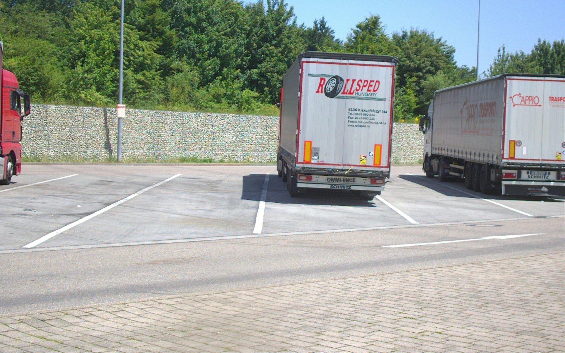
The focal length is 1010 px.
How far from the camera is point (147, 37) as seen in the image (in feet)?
176

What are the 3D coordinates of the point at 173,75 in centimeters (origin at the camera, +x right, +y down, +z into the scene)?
(-592, -536, 5583)

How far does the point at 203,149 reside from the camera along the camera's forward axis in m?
52.2

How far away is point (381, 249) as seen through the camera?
16094mm

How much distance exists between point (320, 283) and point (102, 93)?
136 ft

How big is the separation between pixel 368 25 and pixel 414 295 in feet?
203

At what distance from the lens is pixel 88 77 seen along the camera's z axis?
165 ft

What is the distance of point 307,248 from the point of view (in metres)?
16.1

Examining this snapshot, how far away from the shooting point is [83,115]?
47274 mm

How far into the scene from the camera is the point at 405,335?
792 centimetres

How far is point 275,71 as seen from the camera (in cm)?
5938

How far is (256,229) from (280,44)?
42736 millimetres

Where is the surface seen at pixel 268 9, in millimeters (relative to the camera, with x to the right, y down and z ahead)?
(-744, -9652, 59980)

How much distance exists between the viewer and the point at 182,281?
37.8 feet

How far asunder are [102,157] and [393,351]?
135 feet

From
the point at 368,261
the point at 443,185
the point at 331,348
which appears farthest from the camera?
the point at 443,185

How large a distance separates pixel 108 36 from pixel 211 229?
33899 mm

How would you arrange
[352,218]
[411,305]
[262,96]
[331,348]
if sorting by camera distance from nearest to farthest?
1. [331,348]
2. [411,305]
3. [352,218]
4. [262,96]

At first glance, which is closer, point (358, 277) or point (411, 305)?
point (411, 305)

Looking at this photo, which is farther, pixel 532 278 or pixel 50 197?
pixel 50 197

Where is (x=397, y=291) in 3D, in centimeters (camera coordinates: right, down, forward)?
(118, 119, 1023)

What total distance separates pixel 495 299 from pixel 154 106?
141 ft

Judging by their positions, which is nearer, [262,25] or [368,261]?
[368,261]
